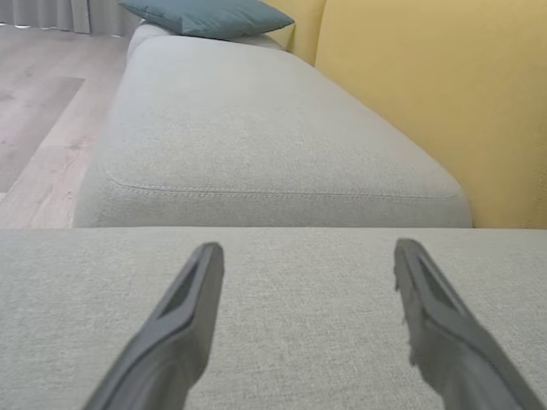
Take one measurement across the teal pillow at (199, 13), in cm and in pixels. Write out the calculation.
Actual size ≈ 55.7 cm
Edges: (132, 13), (281, 13)
Size in the image = 281 − 132 = 149 px
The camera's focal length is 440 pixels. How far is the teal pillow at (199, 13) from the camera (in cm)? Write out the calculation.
Depth = focal length × actual size ÷ size in the image = 440 × 55.7 ÷ 149 = 164.5 cm
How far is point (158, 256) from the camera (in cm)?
33.1
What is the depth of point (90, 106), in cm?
174.7
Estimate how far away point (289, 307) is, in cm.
29.1
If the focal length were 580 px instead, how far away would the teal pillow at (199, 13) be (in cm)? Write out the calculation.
Depth = focal length × actual size ÷ size in the image = 580 × 55.7 ÷ 149 = 216.8 cm
